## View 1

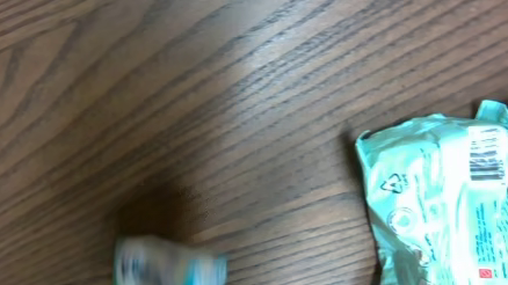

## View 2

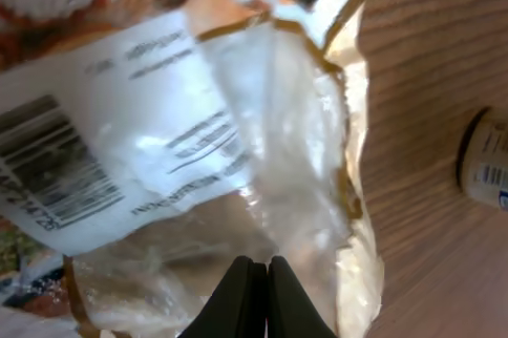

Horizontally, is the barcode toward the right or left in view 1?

Right

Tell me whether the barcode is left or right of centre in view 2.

Left

